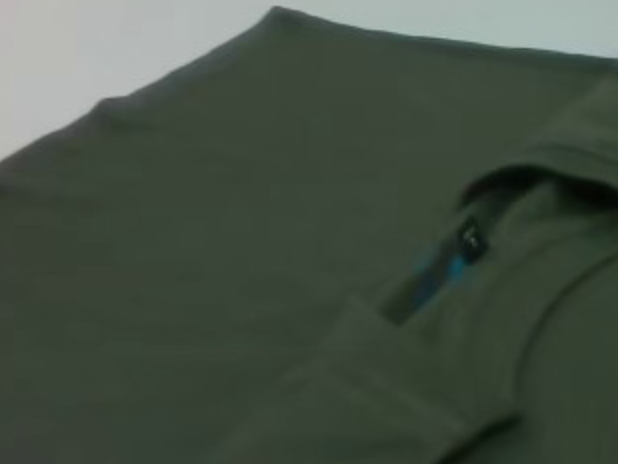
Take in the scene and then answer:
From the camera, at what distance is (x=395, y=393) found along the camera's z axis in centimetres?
38.5

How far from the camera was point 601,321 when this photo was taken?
0.41 metres

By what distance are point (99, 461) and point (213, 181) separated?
193 mm

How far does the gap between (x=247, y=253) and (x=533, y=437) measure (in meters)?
0.16

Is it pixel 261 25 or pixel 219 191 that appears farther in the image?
pixel 261 25

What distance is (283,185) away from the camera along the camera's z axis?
1.751ft

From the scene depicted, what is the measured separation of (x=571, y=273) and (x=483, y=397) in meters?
0.08

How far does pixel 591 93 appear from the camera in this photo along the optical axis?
0.57m

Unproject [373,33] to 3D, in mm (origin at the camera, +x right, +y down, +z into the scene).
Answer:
(36, -112, 683)

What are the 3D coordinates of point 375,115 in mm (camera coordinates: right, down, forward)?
(32, -57, 593)

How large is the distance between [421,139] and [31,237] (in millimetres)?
181

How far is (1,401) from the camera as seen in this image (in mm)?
407

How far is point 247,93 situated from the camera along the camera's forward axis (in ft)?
2.07

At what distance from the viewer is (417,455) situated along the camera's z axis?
0.36 meters

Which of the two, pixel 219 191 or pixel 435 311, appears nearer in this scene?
pixel 435 311

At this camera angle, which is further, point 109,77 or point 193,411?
point 109,77

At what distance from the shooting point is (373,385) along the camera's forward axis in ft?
1.28

